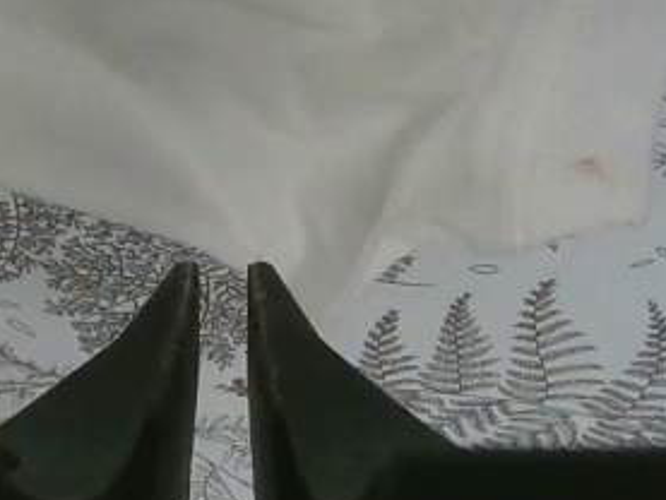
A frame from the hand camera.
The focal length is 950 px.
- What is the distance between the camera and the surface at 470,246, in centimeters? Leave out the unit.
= 21.3
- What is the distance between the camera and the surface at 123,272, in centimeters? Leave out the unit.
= 21.5
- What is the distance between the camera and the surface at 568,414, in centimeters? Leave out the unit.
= 28.1
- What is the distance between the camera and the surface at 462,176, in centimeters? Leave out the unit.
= 19.5
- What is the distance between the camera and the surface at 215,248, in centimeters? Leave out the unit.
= 20.8
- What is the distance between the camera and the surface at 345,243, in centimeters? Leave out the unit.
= 20.7
